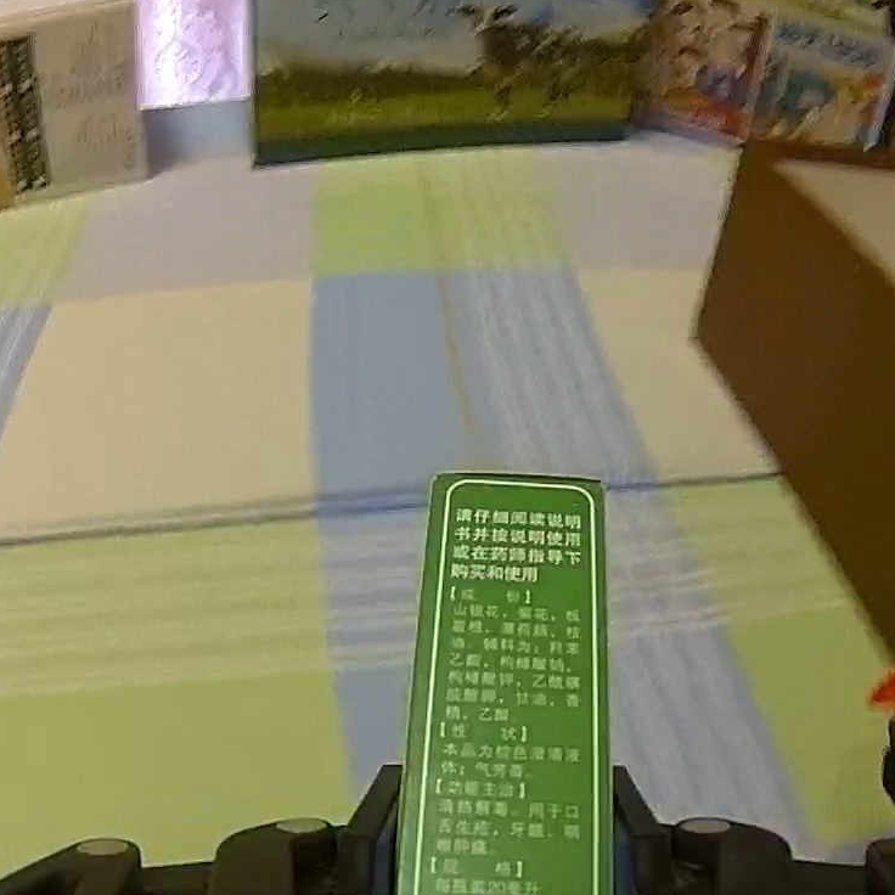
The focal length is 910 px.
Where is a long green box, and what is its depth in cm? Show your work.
Pixel: (508, 771)
Edge pixels: (407, 750), (610, 759)
Apparent size = √((610 − 407)² + (759 − 750)²) = 203 px
Actual size ≈ 2.8 cm
Depth = focal length × actual size ÷ apparent size = 910 × 2.8 ÷ 203 = 12.6 cm
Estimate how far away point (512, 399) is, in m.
0.404
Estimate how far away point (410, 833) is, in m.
0.115
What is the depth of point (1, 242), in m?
0.455
